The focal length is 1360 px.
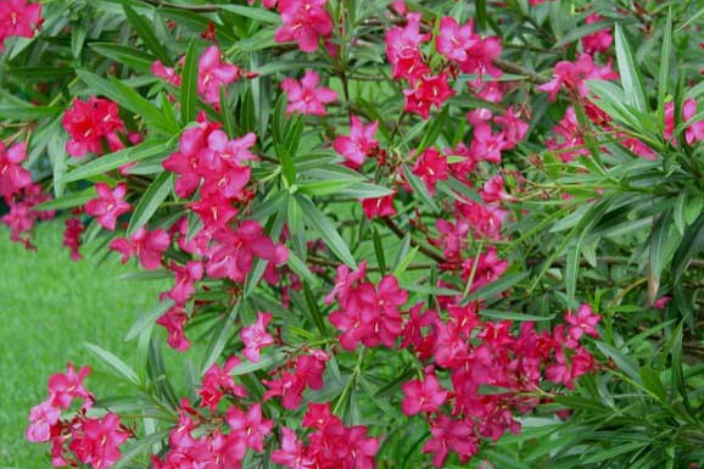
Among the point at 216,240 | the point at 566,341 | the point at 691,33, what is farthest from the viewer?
the point at 691,33

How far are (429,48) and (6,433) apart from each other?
10.6ft

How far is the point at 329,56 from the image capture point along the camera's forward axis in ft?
7.97

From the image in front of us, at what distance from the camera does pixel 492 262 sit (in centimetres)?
251

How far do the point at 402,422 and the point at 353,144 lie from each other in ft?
5.03

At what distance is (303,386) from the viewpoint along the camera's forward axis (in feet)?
7.29

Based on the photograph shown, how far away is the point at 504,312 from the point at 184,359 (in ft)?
11.9

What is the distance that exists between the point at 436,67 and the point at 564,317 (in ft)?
1.85

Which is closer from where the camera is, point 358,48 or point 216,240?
point 216,240

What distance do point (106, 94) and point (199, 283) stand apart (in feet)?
1.25

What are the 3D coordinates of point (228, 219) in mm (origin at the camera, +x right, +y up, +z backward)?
(-179, 21, -1965)

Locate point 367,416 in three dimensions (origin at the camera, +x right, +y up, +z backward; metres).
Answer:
(0.04, -0.52, -3.90)

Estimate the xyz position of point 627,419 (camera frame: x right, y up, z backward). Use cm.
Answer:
(48, -32, -239)

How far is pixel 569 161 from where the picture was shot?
2417 millimetres

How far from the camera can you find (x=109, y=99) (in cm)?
240

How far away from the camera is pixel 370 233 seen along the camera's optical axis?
2628 millimetres

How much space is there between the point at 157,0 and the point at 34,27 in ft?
1.17

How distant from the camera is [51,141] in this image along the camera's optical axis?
2544mm

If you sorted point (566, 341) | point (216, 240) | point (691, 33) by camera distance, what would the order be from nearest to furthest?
point (216, 240) < point (566, 341) < point (691, 33)

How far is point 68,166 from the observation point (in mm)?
2569

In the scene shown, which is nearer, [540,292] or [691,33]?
[540,292]

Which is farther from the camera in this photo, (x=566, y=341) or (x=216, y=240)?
(x=566, y=341)

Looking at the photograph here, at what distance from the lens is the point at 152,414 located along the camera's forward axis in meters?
2.30
